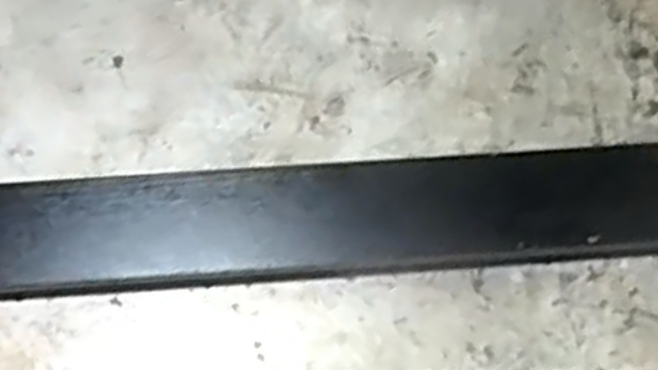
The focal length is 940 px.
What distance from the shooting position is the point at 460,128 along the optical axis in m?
0.466

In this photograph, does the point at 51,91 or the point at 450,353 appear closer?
the point at 450,353

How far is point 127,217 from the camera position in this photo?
430 millimetres

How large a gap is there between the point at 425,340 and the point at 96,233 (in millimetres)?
156

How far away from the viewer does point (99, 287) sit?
42.8cm

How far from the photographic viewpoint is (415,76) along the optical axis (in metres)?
0.476

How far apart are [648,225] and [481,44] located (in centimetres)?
12.4

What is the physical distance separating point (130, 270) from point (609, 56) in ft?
0.857

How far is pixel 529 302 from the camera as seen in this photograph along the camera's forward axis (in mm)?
435

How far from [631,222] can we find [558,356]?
0.071 m

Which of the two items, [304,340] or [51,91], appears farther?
[51,91]

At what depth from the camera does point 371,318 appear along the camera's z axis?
0.430 meters

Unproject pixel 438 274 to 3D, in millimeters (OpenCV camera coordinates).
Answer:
(51, 41, 438)

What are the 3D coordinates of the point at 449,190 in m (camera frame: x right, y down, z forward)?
(0.056, 0.002, 0.440)

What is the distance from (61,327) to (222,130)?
0.119 m

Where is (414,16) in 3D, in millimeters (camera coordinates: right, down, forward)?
(44, -87, 486)

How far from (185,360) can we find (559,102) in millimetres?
221

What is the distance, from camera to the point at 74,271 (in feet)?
1.396

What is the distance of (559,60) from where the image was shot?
1.570 feet

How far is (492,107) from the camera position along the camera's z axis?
47.1 centimetres
